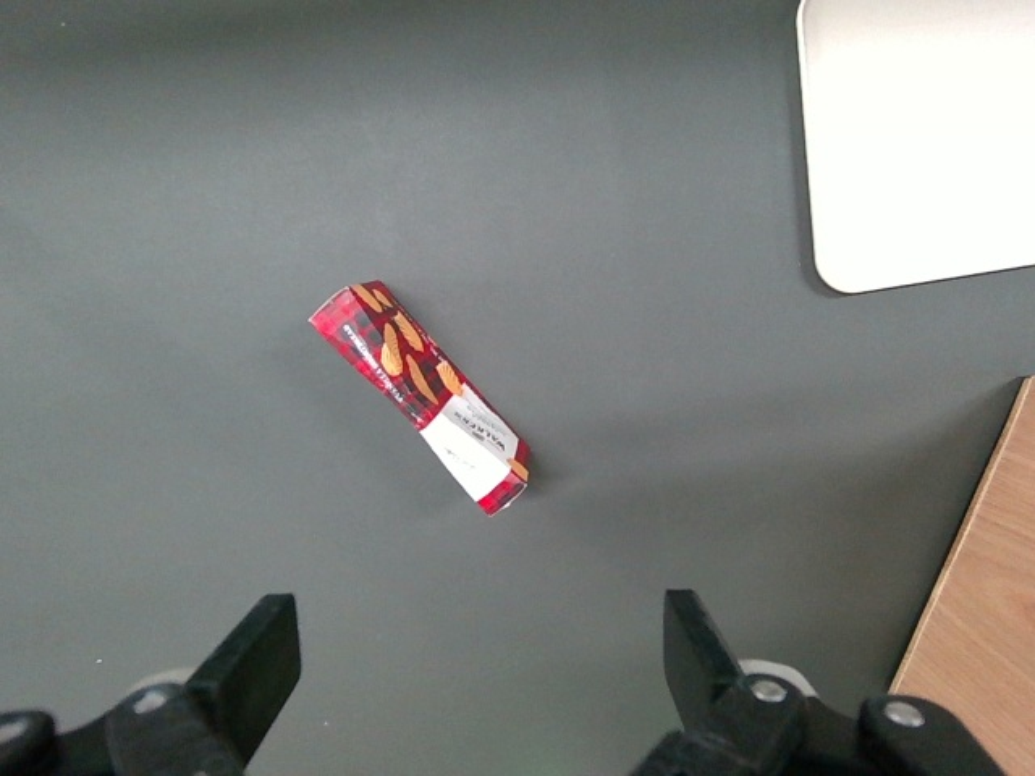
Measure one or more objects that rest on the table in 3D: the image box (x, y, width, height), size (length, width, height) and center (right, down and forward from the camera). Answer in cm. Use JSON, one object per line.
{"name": "red snack bar", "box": [310, 281, 219, 235], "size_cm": [20.9, 4.9, 11.0], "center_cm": [-7.0, 0.1, 53.4]}

